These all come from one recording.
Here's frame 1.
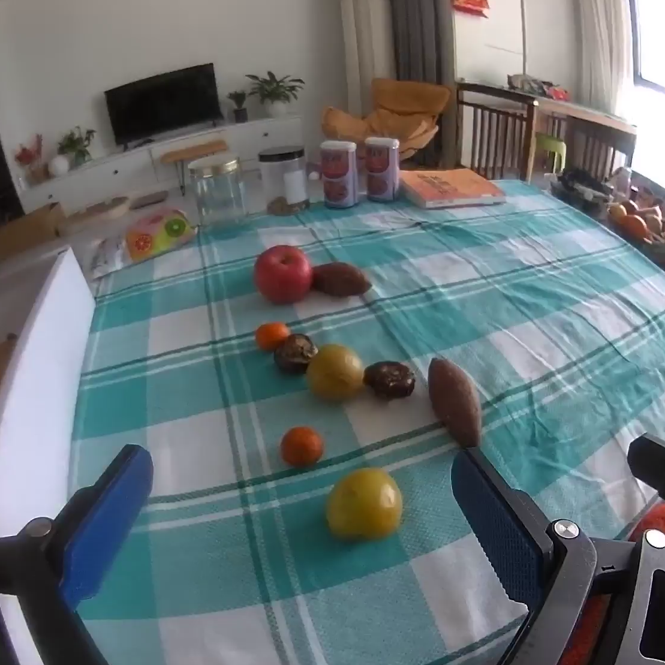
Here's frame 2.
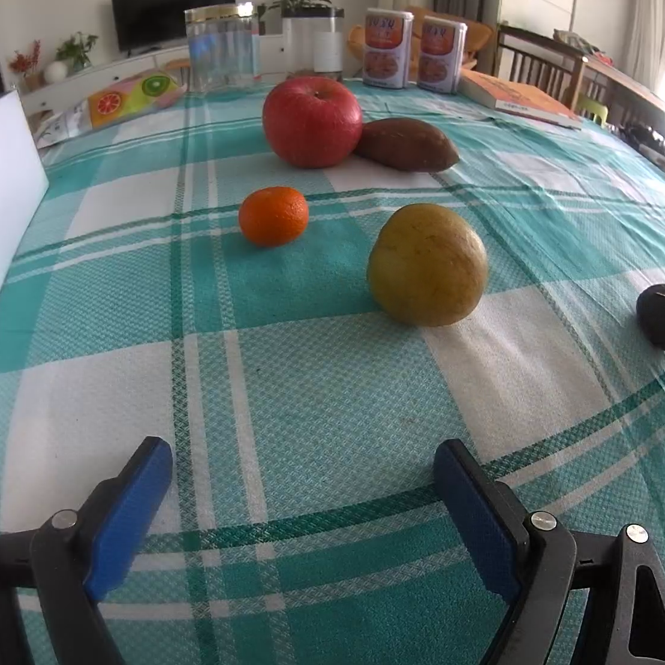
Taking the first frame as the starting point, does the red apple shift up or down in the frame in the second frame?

up

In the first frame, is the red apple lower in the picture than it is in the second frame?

yes

